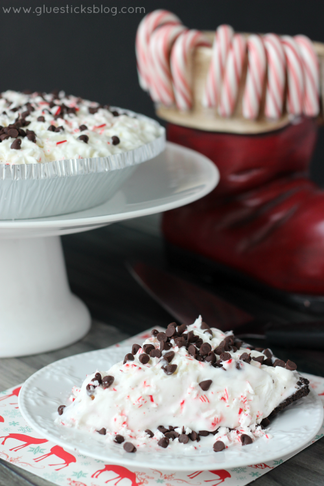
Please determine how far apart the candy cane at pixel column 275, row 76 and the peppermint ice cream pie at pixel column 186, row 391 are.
The straight-line distance between the candy cane at pixel column 275, row 76 and the peppermint ice cream pie at pixel column 186, row 391 is 260 millimetres.
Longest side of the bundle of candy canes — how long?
In real life, the bundle of candy canes is about 132 millimetres long.
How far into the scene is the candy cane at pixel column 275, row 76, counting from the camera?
From the lens, the candy cane at pixel column 275, row 76 is about 612 millimetres away.
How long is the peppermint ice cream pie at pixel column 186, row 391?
The actual length of the peppermint ice cream pie at pixel column 186, row 391 is close to 127 millimetres.
